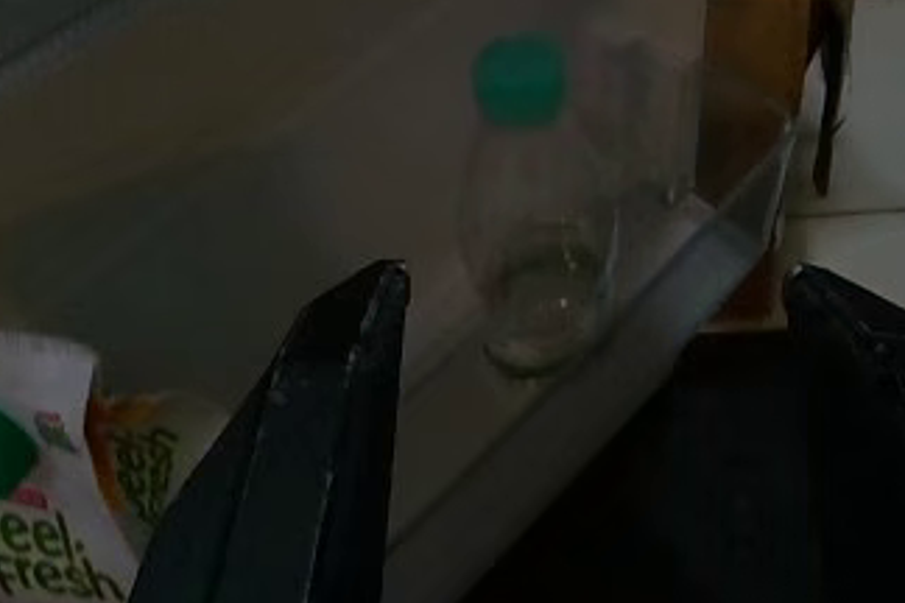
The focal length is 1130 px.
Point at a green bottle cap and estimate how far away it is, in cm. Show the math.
Position in the image: (523, 79)
Edges: (473, 80), (565, 80)
Apparent size = 565 - 473 = 92 px
Physical size ≈ 3.1 cm
Depth = focal length × physical size / apparent size = 1130 × 3.1 / 92 = 38.1 cm
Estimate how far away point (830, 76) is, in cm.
77.3
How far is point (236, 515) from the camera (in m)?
0.075
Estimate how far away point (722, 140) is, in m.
0.579
